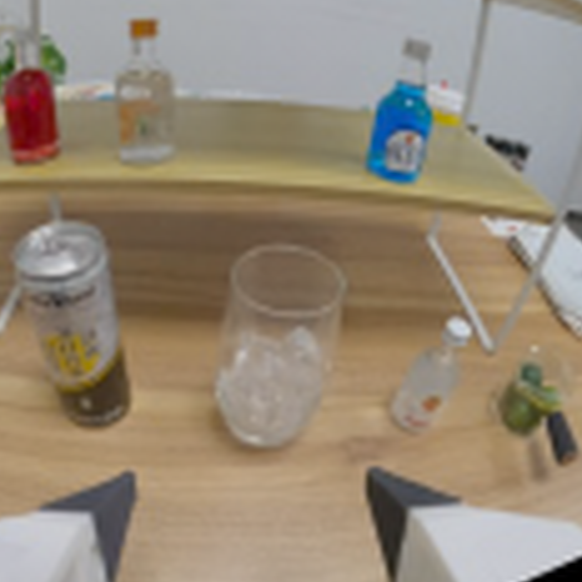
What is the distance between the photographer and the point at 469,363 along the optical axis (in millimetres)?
391

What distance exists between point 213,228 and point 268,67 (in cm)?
166.9

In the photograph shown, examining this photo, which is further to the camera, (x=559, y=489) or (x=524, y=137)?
(x=524, y=137)

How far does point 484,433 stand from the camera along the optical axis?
329 mm

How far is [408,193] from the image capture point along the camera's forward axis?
0.285 meters

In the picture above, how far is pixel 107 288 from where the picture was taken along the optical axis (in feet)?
0.767

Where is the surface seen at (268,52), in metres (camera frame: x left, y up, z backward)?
(0.081, 1.104, -1.823)

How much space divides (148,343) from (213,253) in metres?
0.149

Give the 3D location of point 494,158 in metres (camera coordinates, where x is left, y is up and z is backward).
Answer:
(-0.203, 0.126, -0.385)

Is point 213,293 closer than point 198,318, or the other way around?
point 198,318

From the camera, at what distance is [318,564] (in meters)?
0.237

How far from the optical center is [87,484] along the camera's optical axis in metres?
0.253

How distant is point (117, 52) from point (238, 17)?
1.942 ft

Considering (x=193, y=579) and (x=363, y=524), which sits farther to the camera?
(x=363, y=524)

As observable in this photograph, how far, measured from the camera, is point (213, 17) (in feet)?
5.517

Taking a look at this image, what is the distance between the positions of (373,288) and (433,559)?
38.9cm

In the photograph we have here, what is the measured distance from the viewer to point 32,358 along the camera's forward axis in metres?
0.324

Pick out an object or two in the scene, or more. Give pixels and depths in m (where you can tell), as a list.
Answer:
- two-level wooden shelf (218, 173): 0.272 m
- silver drink can (72, 323): 0.219 m
- red bottle (32, 112): 0.238 m
- blue bottle (403, 127): 0.268 m
- clear glass (278, 348)
- small clear bottle (433, 373)
